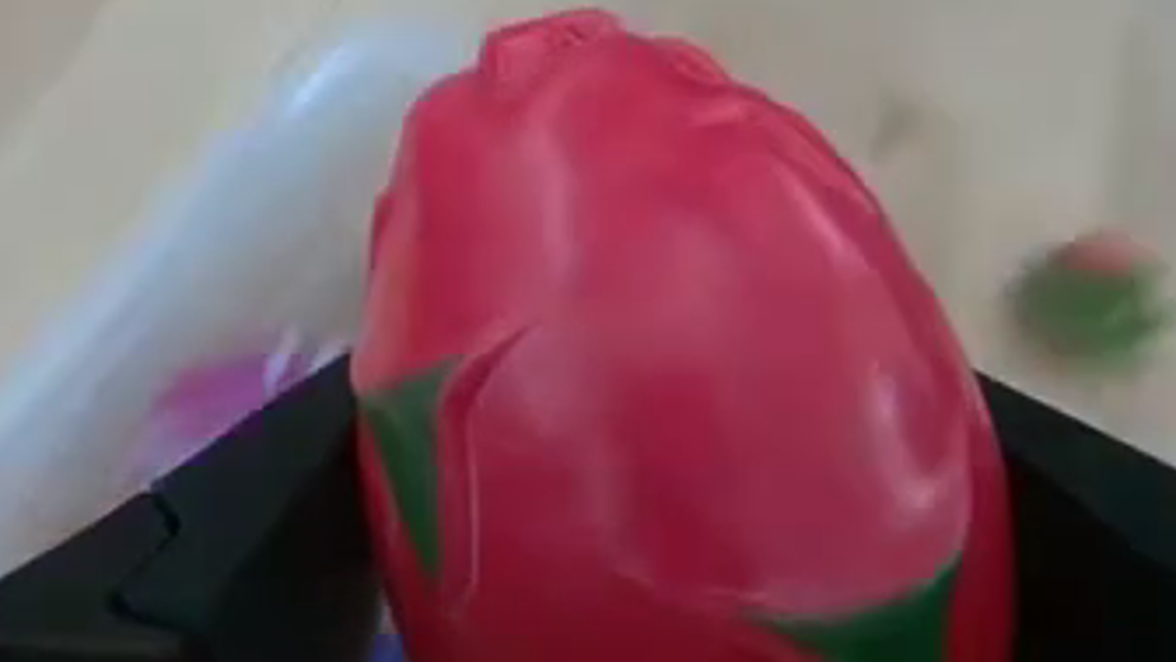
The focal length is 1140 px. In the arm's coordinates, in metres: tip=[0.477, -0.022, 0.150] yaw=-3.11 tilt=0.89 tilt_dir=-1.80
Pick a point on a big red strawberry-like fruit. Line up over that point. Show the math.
Big red strawberry-like fruit: pixel (687, 495)
Spot straight below the gripper: (655, 407)
Gap right in the image ≈ -0.012 m, after correcting for the viewing angle (in raw pixels, the point is right of the landing spot)
Gap up in the image ≈ -0.018 m
Image right, in the arm's axes = (cos(yaw), sin(yaw)) = (cos(-3.11), sin(-3.11)) = (-1.000, -0.032)
Image up, in the arm's axes = (-sin(yaw), cos(yaw)) = (0.032, -1.000)
Move = gap right × image right + gap up × image up = -0.012 × (-1.000, -0.032) + (-0.018) × (0.032, -1.000) = (0.011, 0.018) m
Goal = tip + move = (0.477, -0.022) + (0.011, 0.018) = (0.488, -0.004) m
Distance to move = √(0.011² + 0.018²) = 0.021 m
Lined up before moving (within 0.02 m)? 0.021 ≥ 0.02, so no
